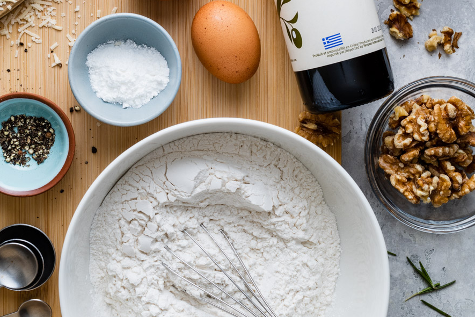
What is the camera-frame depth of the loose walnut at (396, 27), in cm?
75.4
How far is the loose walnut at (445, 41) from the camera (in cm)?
76.0
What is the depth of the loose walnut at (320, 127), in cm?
72.7
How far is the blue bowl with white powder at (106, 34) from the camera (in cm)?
71.0
